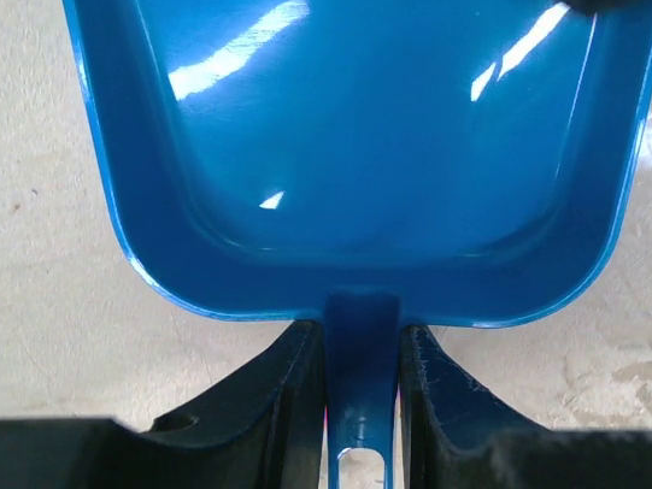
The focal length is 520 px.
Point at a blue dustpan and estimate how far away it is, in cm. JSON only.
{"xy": [366, 115], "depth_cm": 13.0}
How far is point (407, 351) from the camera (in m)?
0.109
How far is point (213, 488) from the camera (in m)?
0.052
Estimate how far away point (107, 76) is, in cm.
11.2
